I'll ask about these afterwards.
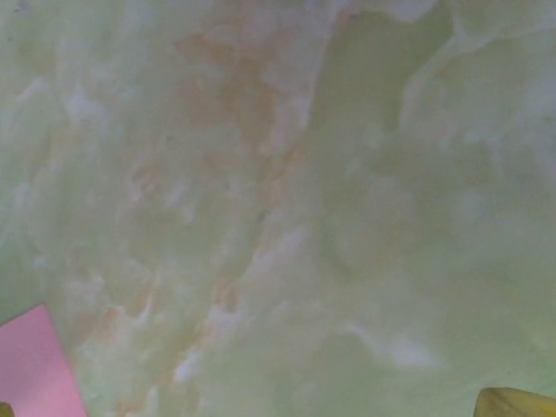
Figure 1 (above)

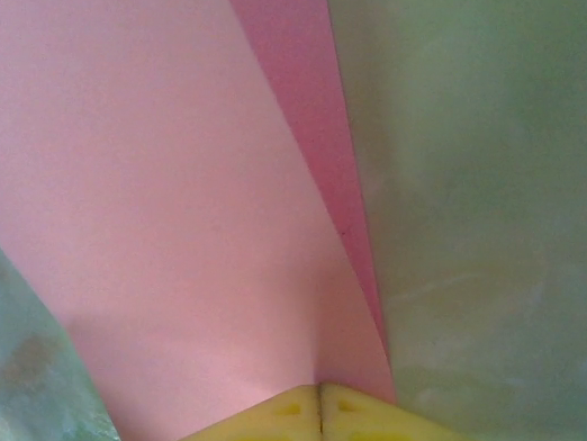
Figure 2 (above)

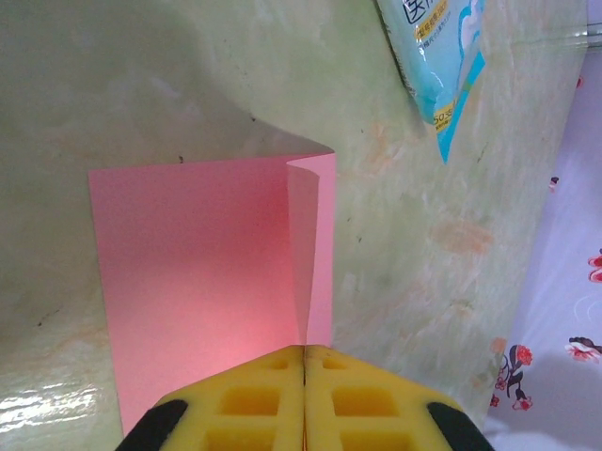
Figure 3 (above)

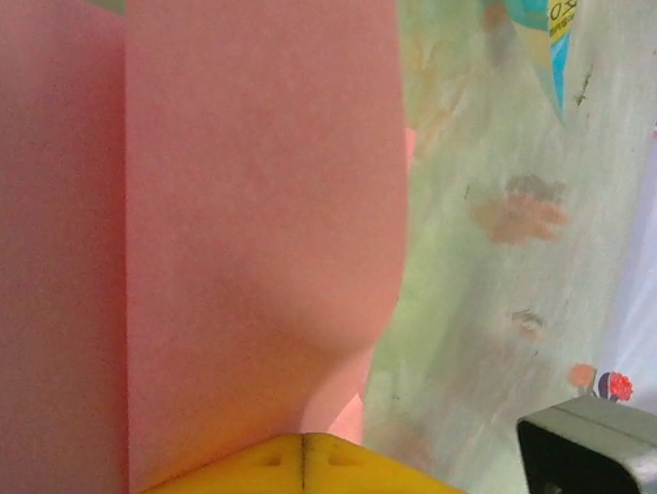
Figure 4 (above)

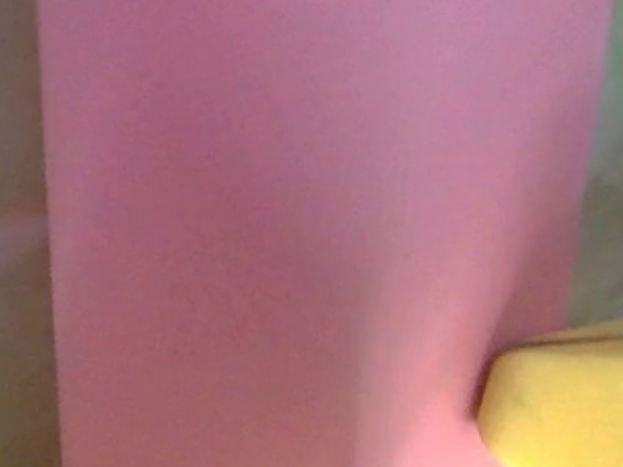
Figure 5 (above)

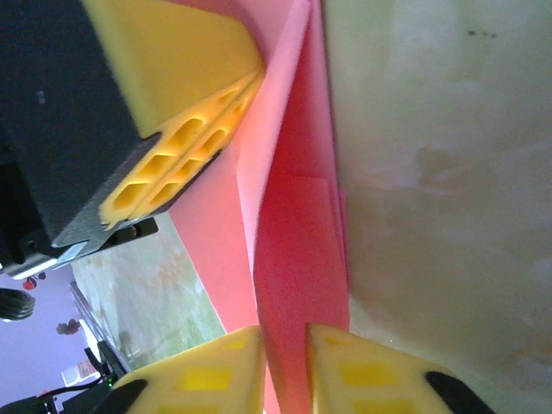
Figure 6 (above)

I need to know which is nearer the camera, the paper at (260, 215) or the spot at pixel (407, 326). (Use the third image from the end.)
The paper at (260, 215) is closest.
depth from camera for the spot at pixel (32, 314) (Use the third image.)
Close to 8.7 cm.
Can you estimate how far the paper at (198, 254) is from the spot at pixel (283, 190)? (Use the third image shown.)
4.1 cm
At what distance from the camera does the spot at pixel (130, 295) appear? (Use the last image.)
About 28.8 cm from the camera.
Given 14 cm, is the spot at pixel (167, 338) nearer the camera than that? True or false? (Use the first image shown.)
False.
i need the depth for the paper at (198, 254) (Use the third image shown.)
It's about 11.7 cm away.
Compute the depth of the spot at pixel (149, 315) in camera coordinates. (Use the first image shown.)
Roughly 18.9 cm from the viewpoint.
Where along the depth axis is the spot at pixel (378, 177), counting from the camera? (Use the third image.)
Approximately 19.1 cm.
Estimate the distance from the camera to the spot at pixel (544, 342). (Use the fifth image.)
13.0 cm.
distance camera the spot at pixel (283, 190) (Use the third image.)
Estimated at 14.0 cm.
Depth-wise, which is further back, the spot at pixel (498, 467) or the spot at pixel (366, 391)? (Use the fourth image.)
The spot at pixel (498, 467) is further.
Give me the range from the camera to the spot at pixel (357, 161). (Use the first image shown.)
Approximately 15.4 cm.
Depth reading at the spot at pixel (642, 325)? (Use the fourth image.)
It's about 57.9 cm away.
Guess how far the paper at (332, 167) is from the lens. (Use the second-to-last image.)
Somewhere near 9.8 cm.
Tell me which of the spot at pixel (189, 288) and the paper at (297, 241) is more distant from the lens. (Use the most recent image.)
The spot at pixel (189, 288), it's more distant.
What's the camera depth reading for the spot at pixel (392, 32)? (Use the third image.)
The depth is 16.1 cm.
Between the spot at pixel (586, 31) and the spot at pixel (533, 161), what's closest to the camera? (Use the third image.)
The spot at pixel (533, 161) is closer.
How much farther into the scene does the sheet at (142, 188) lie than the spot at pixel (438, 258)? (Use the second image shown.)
It's 2.8 cm deeper.
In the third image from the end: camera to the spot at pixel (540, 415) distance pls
13.6 cm or so.
